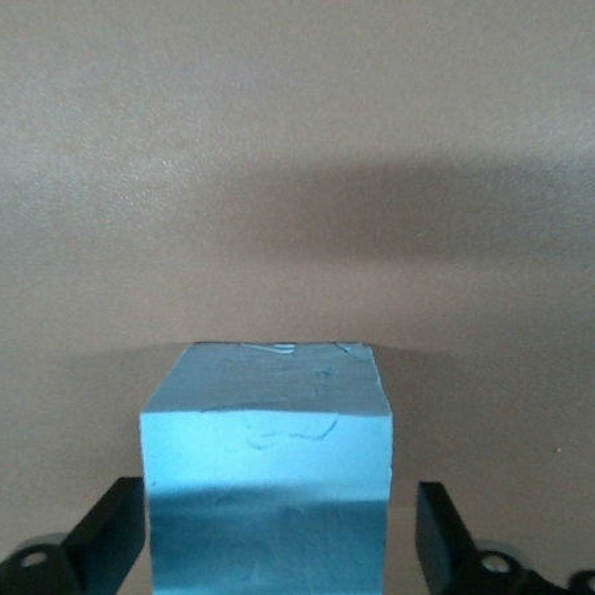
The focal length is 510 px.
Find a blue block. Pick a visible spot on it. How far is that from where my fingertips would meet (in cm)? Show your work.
Where the fingertips would meet: at (280, 515), depth: about 16.4 cm
Blue block: at (267, 488), depth: about 12.0 cm
Forward = object depth - fingertip depth = 12.0 - 16.4 = -4.4 cm
Right of the fingertips: about 0.0 cm
Down from the fingertips: about -2.3 cm
Total distance = sqrt(forward^2 + right^2 + down^2) = sqrt((-4.4)^2 + 0.0^2 + (-2.3)^2) = 5.0 cm
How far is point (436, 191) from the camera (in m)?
0.159
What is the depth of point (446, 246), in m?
0.163
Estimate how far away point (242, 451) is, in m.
0.118
